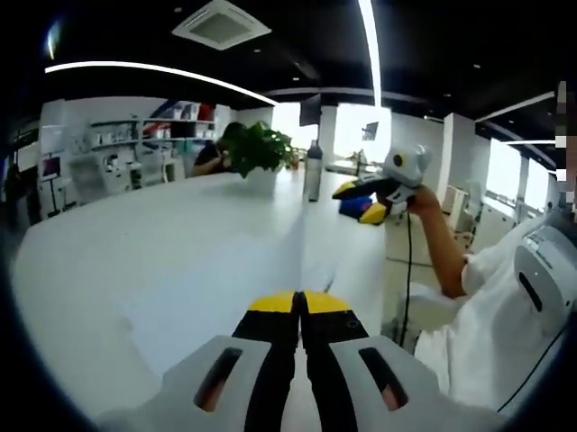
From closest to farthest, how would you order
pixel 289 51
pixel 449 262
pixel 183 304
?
1. pixel 183 304
2. pixel 449 262
3. pixel 289 51

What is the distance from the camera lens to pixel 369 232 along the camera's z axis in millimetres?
556

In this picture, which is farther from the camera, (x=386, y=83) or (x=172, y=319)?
(x=386, y=83)

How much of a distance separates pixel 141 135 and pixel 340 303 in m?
5.496

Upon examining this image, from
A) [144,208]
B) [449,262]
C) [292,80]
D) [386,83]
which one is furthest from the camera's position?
[292,80]

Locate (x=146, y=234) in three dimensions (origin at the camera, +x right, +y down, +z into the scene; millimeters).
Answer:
(-410, 63, 398)

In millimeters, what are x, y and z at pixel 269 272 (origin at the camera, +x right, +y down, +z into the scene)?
(-52, 113, 339)

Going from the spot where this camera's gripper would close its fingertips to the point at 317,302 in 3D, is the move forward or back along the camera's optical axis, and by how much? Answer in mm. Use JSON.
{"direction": "back", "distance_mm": 34}

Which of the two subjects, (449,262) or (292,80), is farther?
(292,80)

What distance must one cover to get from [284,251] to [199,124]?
622.0 cm

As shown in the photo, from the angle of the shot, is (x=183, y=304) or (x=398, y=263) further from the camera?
(x=398, y=263)

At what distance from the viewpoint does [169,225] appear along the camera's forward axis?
473 mm

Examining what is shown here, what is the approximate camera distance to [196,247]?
0.386 meters

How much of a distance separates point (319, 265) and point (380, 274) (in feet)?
0.421

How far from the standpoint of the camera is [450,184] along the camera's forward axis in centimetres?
363.5

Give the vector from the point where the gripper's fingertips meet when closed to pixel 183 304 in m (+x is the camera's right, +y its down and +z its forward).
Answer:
(-0.168, 0.090, 0.100)

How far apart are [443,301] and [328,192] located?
0.803 m

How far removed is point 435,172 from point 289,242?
580.2cm

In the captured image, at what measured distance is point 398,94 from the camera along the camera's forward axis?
384.2 centimetres

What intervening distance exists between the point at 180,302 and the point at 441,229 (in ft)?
1.747

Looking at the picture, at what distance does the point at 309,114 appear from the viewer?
210.4 cm

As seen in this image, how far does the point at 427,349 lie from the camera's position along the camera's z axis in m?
0.201

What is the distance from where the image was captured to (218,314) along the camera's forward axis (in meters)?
0.225

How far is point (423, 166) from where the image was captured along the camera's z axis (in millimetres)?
305

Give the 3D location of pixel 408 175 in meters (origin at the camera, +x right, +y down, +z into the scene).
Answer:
(0.208, -0.068, 0.309)

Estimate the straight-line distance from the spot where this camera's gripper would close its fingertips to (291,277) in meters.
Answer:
0.217

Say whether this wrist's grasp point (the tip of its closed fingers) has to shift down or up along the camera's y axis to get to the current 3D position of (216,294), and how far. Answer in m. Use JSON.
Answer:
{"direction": "down", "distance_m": 0.082}
